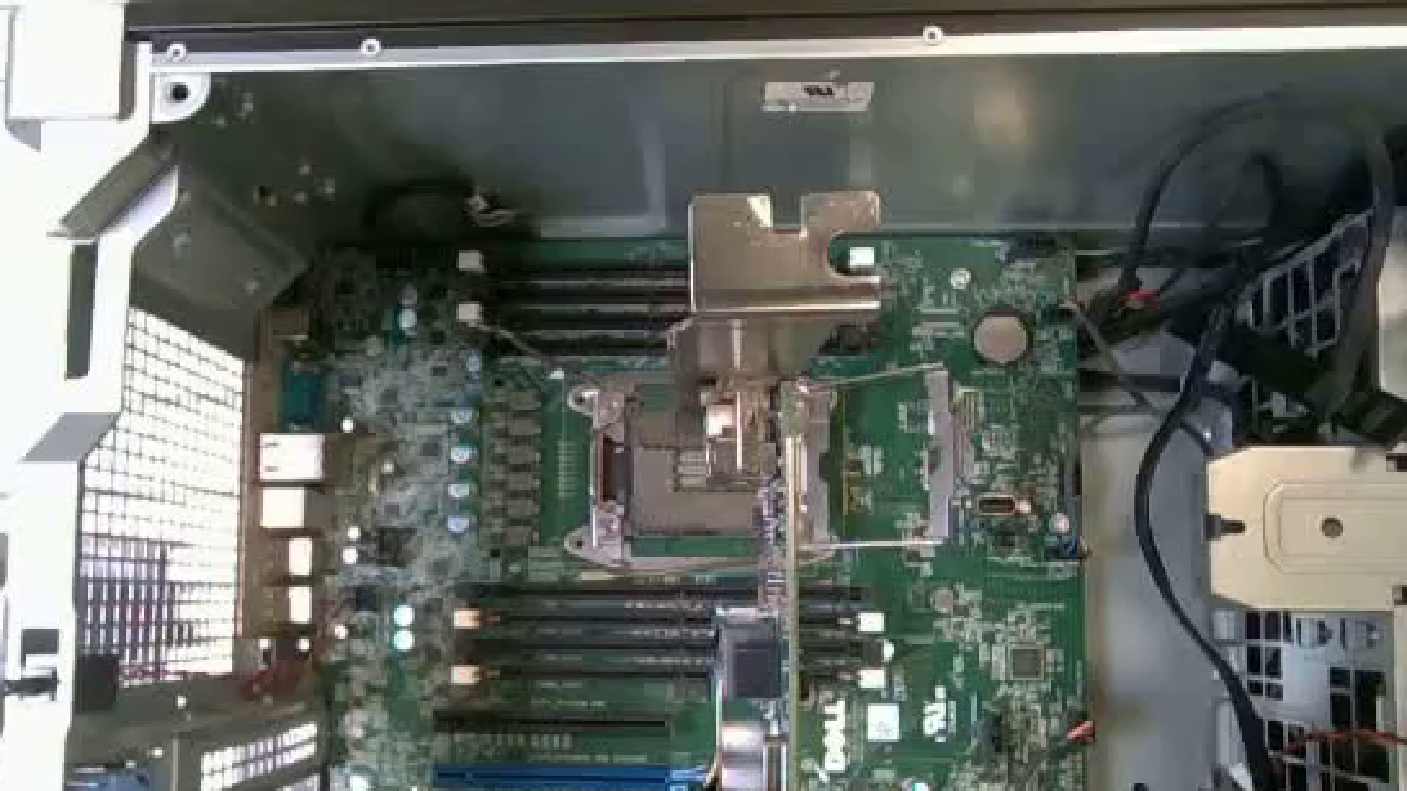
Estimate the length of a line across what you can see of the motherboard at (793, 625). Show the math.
Real size ≈ 29.4 cm
Edge pixels: (287, 641), (1080, 617)
Apparent size = sqrt((1080 - 287)^2 + (641 - 617)^2) = 793 px
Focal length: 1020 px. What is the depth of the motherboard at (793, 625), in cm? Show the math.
Distance = focal length * real size / apparent size = 1020 * 29.4 / 793 = 37.8 cm
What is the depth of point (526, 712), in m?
0.38
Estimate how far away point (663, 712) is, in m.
0.38
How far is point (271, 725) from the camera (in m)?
0.34
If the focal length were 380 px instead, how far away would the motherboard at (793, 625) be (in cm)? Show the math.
Distance = focal length * real size / apparent size = 380 * 29.4 / 793 = 14.1 cm
